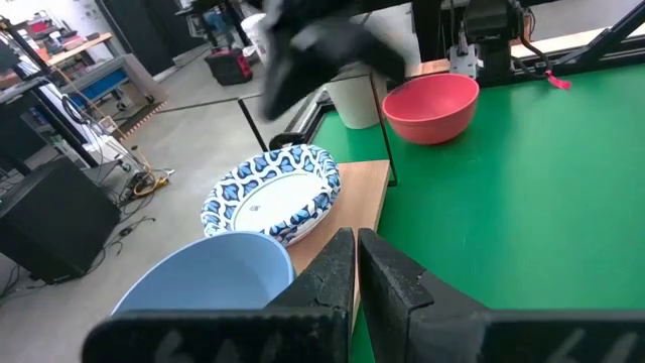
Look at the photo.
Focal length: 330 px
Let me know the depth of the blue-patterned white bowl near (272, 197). ~464 mm.
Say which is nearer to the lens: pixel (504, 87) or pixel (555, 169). Pixel (555, 169).
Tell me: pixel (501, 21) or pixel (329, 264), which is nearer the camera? Pixel (329, 264).
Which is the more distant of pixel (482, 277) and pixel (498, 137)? Pixel (498, 137).
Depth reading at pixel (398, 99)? ~570 mm.
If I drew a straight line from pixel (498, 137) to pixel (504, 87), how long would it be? ~157 mm.
